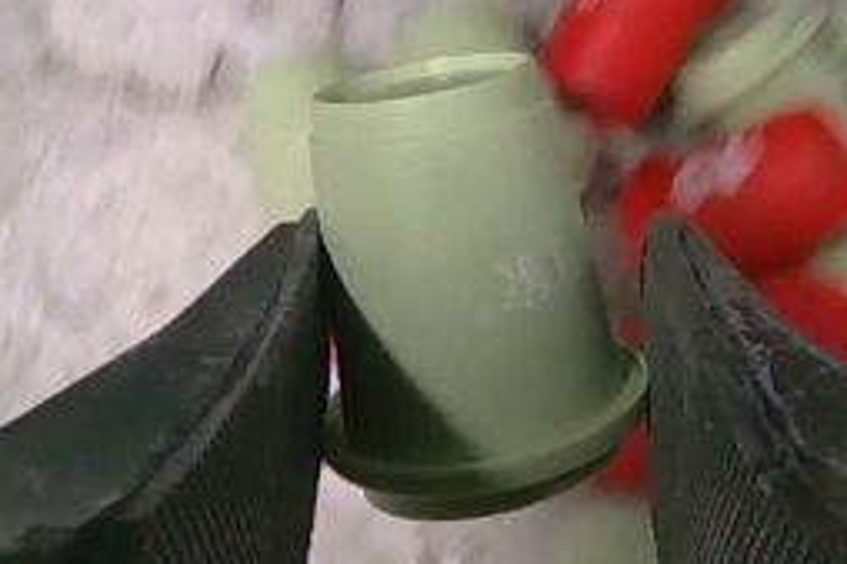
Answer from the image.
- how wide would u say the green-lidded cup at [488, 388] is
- About 2.7 centimetres across.
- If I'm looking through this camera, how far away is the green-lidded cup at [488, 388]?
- Close to 12.8 centimetres.
